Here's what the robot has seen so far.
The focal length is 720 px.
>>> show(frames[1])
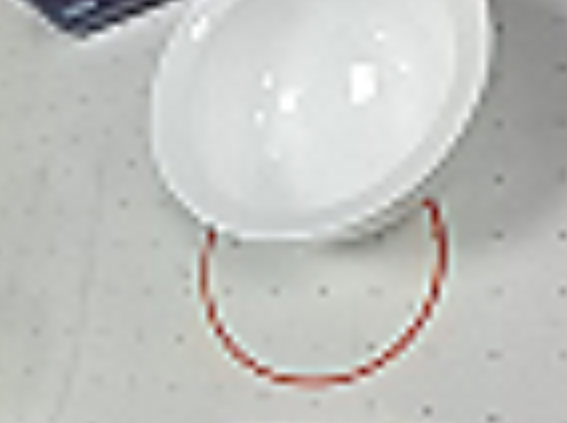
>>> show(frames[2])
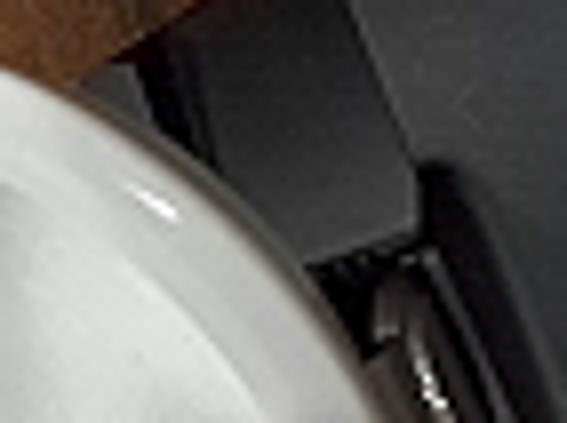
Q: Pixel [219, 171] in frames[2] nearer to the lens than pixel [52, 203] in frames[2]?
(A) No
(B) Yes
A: (A) No
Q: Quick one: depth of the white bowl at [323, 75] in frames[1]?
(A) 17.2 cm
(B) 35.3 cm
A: (B) 35.3 cm
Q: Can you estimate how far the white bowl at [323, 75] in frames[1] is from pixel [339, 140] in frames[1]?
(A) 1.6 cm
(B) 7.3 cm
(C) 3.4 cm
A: (C) 3.4 cm
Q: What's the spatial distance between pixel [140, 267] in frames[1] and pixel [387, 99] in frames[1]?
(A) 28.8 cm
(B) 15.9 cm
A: (B) 15.9 cm
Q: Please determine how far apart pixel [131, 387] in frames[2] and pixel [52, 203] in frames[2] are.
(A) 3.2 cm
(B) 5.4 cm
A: (B) 5.4 cm
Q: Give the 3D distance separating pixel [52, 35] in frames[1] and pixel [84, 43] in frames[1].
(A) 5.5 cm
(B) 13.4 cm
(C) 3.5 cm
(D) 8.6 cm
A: (C) 3.5 cm
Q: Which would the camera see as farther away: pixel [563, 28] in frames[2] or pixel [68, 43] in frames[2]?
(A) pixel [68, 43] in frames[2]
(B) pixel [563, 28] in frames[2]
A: (A) pixel [68, 43] in frames[2]
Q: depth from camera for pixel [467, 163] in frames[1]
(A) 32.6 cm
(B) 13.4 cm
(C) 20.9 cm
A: (A) 32.6 cm
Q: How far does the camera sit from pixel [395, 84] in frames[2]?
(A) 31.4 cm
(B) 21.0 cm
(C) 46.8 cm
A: (C) 46.8 cm
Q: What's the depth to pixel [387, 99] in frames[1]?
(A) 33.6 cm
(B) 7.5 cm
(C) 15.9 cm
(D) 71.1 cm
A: (A) 33.6 cm
